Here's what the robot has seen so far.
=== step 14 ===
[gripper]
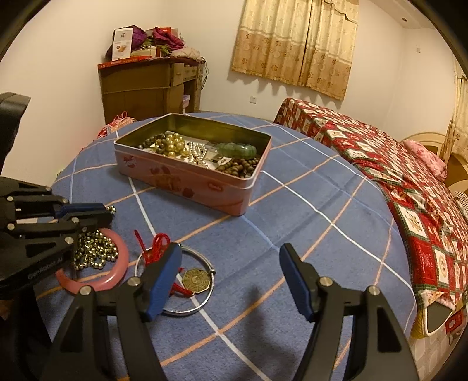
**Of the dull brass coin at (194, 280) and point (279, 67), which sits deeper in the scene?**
point (279, 67)

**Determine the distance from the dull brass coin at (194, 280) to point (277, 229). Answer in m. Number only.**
0.104

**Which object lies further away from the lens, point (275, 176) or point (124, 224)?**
point (275, 176)

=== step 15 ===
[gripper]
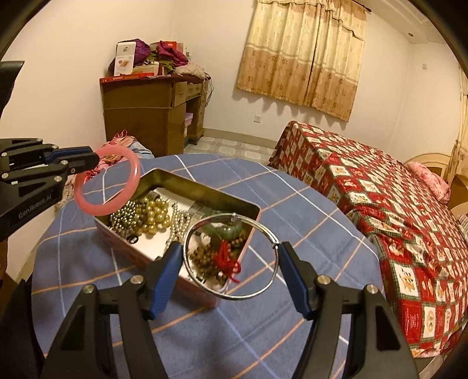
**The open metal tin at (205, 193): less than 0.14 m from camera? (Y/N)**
N.

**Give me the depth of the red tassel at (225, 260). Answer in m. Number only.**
0.189

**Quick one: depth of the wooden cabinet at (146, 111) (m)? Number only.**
1.010

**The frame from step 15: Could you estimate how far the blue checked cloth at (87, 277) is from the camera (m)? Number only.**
0.162

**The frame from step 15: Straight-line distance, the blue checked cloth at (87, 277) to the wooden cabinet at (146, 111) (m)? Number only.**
1.154

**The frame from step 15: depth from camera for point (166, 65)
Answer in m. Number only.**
1.071

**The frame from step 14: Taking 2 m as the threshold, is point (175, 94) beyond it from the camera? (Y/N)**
N.

